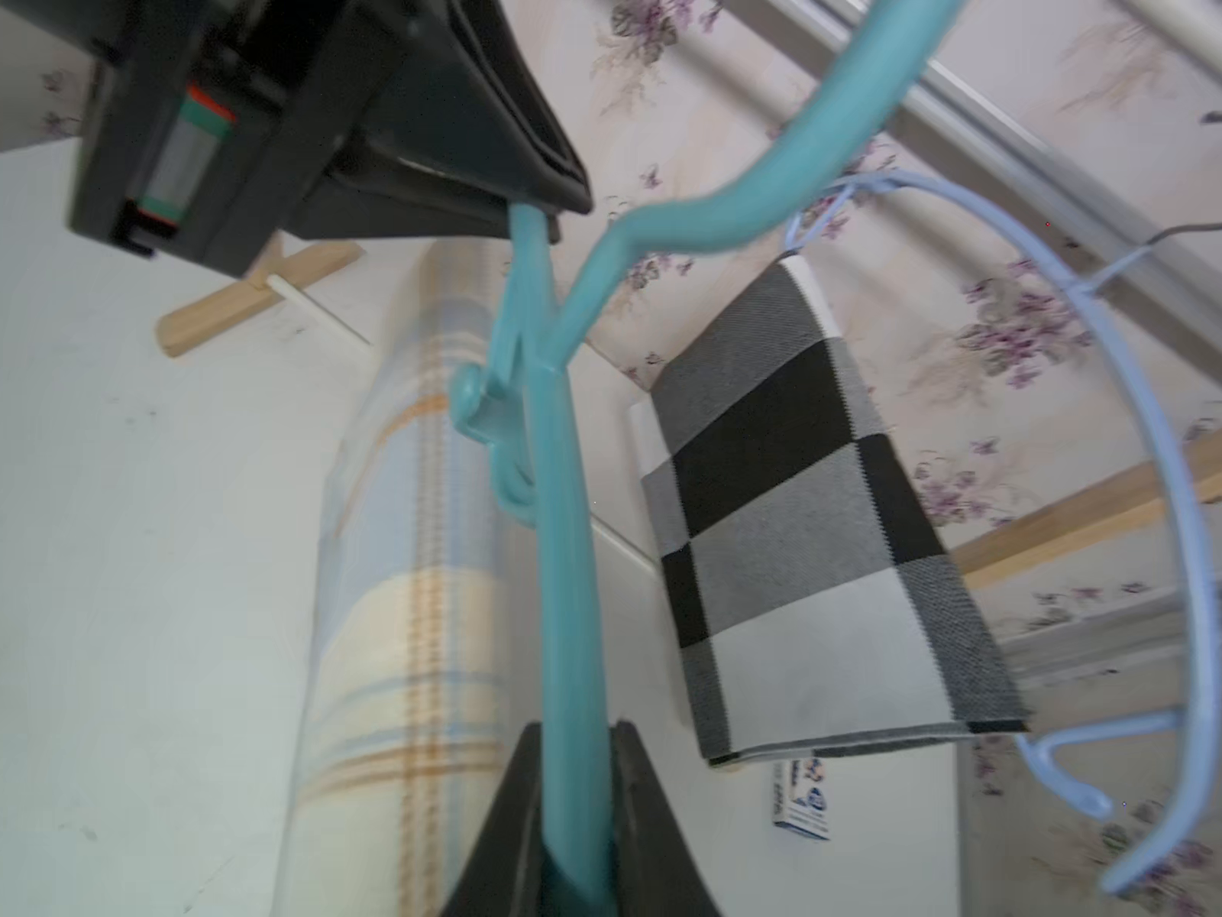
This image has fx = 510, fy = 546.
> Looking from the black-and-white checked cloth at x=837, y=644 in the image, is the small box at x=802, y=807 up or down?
down
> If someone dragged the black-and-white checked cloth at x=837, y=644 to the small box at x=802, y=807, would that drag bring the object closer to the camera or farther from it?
farther
